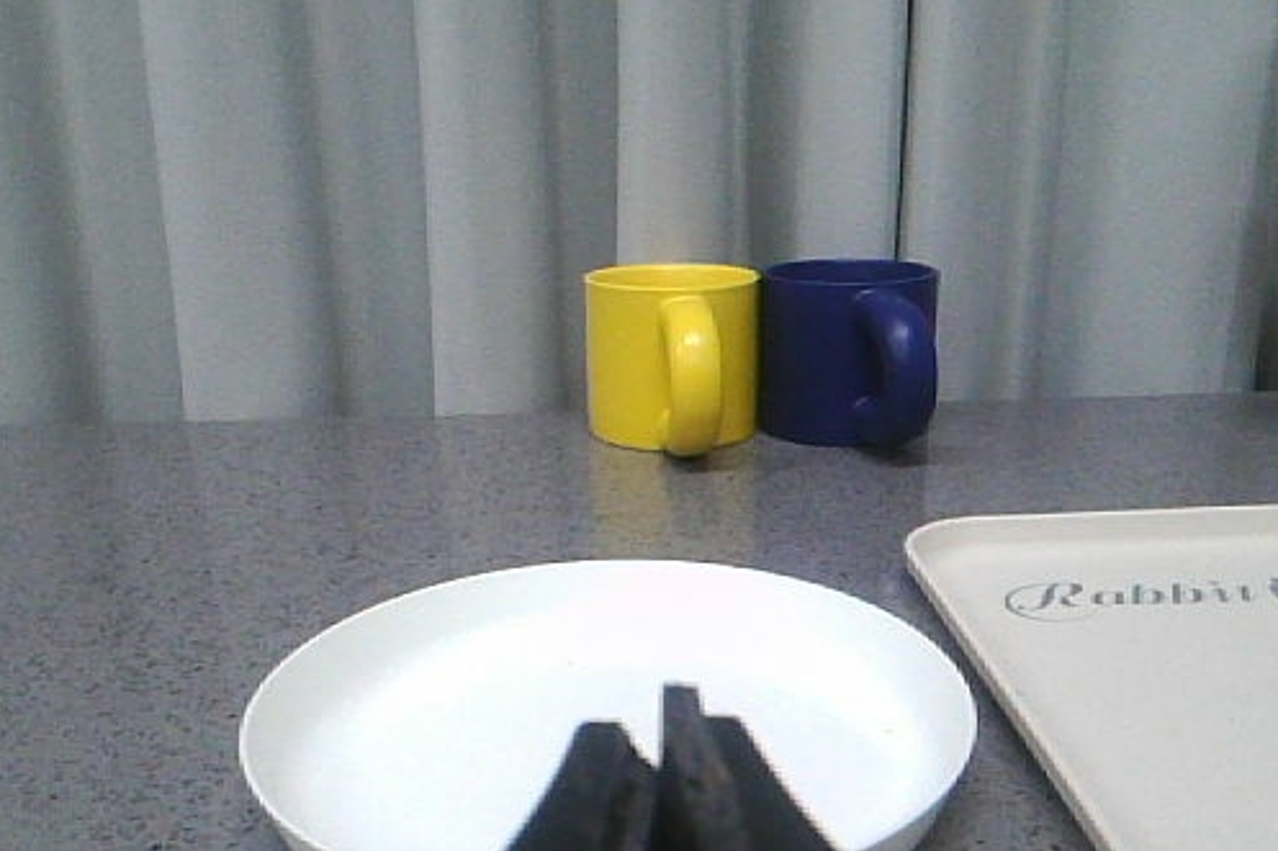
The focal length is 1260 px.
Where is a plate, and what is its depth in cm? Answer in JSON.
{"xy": [402, 746], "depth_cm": 34.1}
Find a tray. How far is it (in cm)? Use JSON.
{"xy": [1235, 687], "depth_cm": 36.1}
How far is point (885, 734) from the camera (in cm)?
33.7
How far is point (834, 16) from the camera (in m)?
0.642
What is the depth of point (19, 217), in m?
0.677
